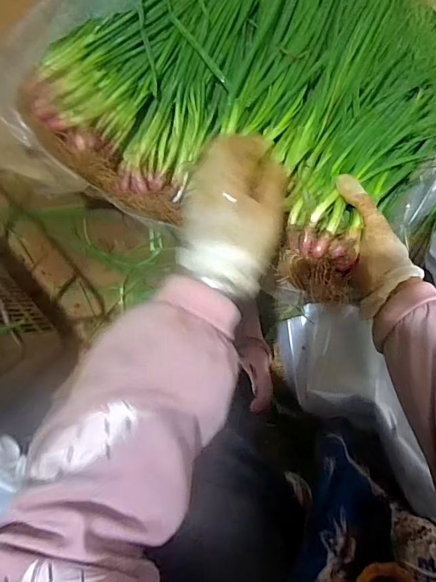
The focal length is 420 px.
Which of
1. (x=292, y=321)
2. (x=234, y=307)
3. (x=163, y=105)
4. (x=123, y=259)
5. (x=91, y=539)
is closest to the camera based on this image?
(x=91, y=539)

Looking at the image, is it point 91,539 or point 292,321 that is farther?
point 292,321

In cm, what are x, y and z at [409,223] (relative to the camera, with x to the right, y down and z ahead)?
(33.4, -12.3, 68.4)

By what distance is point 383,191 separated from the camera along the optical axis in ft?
1.443

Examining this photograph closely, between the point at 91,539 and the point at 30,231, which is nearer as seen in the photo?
the point at 91,539

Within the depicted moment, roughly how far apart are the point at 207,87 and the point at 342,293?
0.307 m

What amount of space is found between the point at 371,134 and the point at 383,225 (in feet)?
0.425

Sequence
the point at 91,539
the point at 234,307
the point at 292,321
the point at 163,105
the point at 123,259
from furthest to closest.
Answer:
1. the point at 123,259
2. the point at 292,321
3. the point at 163,105
4. the point at 234,307
5. the point at 91,539

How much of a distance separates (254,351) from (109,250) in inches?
13.26

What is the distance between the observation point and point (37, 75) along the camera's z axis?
0.510 meters

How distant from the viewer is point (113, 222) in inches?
31.85

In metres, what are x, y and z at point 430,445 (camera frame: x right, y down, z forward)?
(0.156, 0.107, 0.313)

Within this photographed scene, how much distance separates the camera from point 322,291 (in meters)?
0.395

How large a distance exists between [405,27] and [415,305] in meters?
0.465

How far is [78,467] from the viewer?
11.27 inches

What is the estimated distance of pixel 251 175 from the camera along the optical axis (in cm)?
32.4

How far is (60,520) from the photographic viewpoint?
26.9 cm

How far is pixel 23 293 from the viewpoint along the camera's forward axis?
793 millimetres

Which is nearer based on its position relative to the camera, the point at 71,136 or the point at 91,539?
the point at 91,539

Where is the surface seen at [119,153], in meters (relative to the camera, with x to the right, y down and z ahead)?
(-0.120, -0.180, 0.536)

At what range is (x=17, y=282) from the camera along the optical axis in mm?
824

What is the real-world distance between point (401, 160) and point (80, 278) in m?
0.602

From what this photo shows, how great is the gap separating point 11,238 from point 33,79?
402 millimetres
